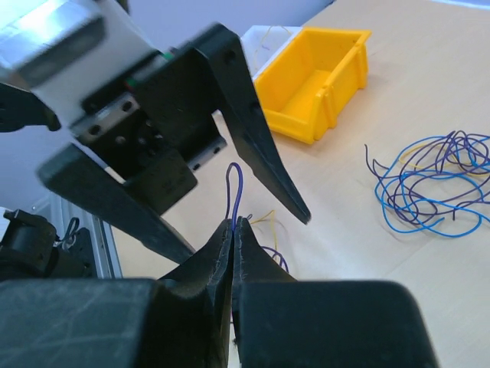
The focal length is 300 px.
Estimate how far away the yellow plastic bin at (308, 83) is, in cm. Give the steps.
Actual size ≈ 13.1 cm
Opposite edges: (285, 47), (345, 103)
Size in pixels = √((345 - 285)² + (103 - 47)²) = 82 px
Distance = focal length · actual size / size in pixels = 300 · 13.1 / 82 = 47.9 cm
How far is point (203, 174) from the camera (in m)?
0.50
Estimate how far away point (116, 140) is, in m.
0.17
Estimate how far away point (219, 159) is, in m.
0.51
